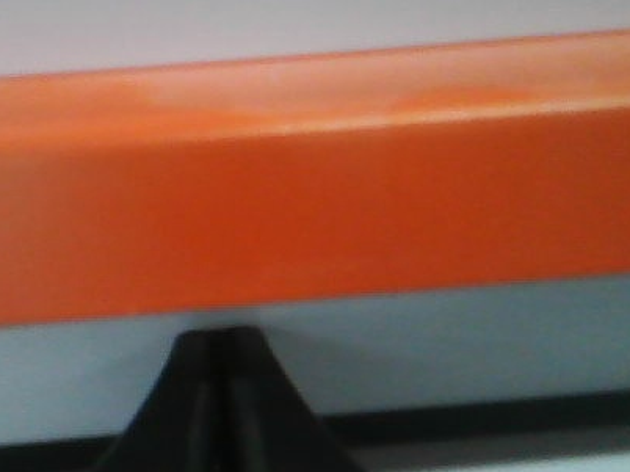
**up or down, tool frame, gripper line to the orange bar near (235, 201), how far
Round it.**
up 4 cm

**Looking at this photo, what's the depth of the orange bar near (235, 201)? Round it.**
8 cm

